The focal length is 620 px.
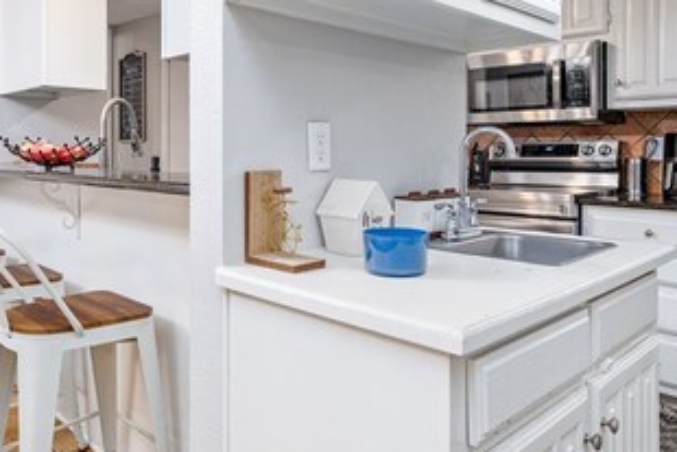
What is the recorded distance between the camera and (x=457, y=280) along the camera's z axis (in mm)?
1224

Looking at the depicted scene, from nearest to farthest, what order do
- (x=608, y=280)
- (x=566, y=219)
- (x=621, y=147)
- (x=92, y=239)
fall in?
(x=608, y=280)
(x=92, y=239)
(x=566, y=219)
(x=621, y=147)

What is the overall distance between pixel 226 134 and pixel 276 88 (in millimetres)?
189

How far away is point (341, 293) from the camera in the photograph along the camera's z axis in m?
1.13

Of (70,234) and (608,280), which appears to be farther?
(70,234)

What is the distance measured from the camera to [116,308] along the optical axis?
186 centimetres

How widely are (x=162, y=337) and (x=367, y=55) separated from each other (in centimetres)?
109

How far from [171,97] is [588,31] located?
339 cm

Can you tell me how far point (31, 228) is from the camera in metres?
2.77

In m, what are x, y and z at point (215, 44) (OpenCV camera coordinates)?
(-0.26, -0.39, 1.29)

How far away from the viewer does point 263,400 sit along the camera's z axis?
4.27ft

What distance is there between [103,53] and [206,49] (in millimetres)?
2068

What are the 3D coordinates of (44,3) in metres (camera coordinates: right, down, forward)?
(-1.44, -1.09, 2.92)

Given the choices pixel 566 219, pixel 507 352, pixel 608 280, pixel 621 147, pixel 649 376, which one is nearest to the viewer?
pixel 507 352

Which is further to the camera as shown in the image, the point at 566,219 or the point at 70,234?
the point at 566,219

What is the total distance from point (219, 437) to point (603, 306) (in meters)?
0.87

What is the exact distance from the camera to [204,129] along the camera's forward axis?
4.37 feet

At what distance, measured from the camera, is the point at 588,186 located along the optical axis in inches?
138

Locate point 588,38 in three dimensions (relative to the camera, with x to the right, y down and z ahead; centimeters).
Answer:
(139, -106, 341)

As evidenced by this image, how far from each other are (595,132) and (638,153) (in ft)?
0.98

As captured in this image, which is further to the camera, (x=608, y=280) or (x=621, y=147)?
(x=621, y=147)

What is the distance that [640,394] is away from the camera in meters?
1.54

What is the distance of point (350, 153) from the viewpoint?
1.62m
